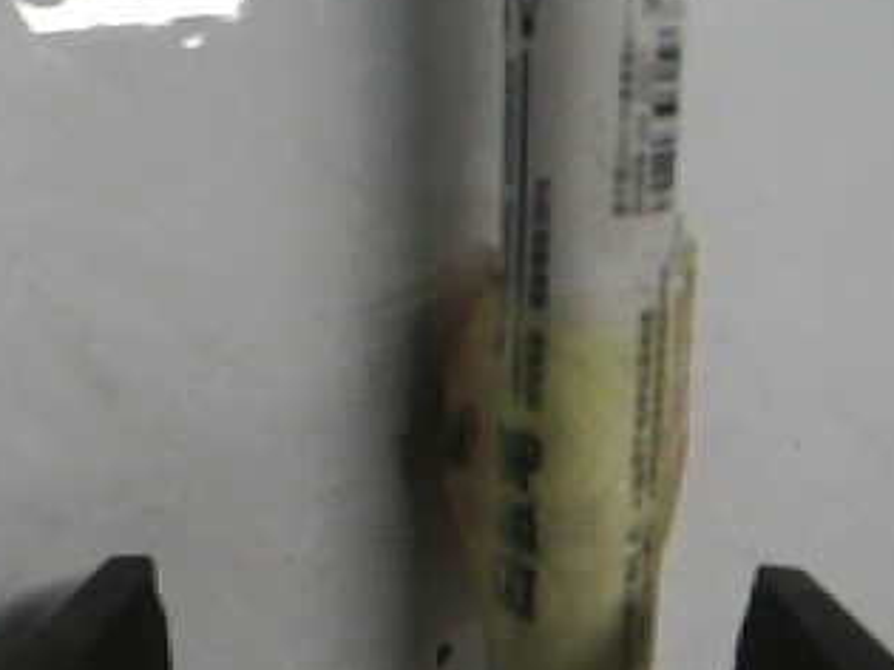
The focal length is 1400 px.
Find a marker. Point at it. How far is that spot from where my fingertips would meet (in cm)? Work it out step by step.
Where the fingertips would meet: at (456, 662), depth ~ 11.6 cm
Marker: at (600, 268), depth ~ 11.7 cm
Forward = object depth - fingertip depth = 11.7 - 11.6 = 0.1 cm
Right of the fingertips ~ 1.2 cm
Down from the fingertips ~ -3.3 cm
Total distance = sqrt(forward**2 + right**2 + down**2) = sqrt(0.1**2 + 1.2**2 + (-3.3)**2) = 3.5 cm
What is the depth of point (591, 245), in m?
0.12
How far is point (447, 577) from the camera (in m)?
0.15
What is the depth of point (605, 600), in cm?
12.5
